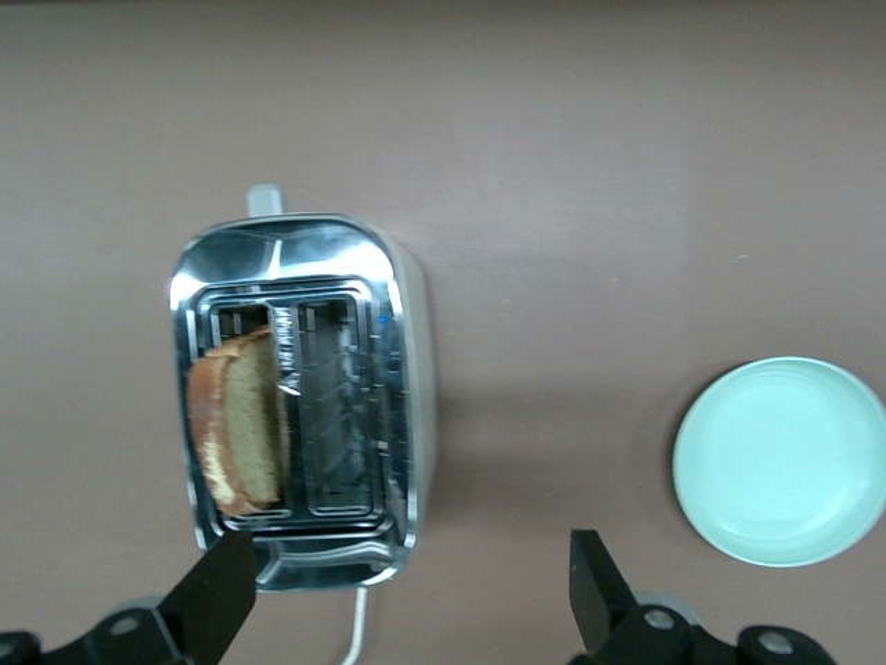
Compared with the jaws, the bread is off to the left.
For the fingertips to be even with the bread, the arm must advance 0.15 m.
